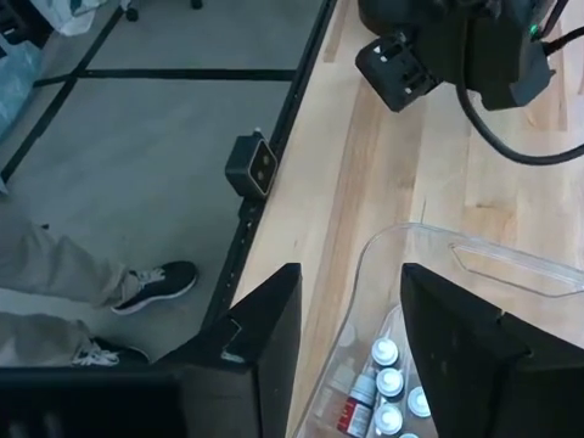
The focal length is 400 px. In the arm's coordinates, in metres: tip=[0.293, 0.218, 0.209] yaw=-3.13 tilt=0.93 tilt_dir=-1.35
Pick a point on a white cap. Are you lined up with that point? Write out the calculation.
White cap: at (387, 417)
Spot straight below the gripper: (411, 388)
Offset right in the picture ≈ -0.014 m
Offset up in the picture ≈ -0.021 m
Picture right, in the arm's axes = (cos(yaw), sin(yaw)) = (cos(-3.13), sin(-3.13)) = (-1.000, -0.012)
Picture up, in the arm's axes = (-sin(yaw), cos(yaw)) = (0.012, -1.000)
Move = offset right × picture right + offset up × picture up = -0.014 × (-1.000, -0.012) + (-0.021) × (0.012, -1.000) = (0.014, 0.021) m
Goal = tip + move = (0.293, 0.218) + (0.014, 0.021) = (0.307, 0.239) m
Length of the move = √(0.014² + 0.021²) = 0.025 m
Lined up (within 0.02 m)? 0.025 ≥ 0.02, so no
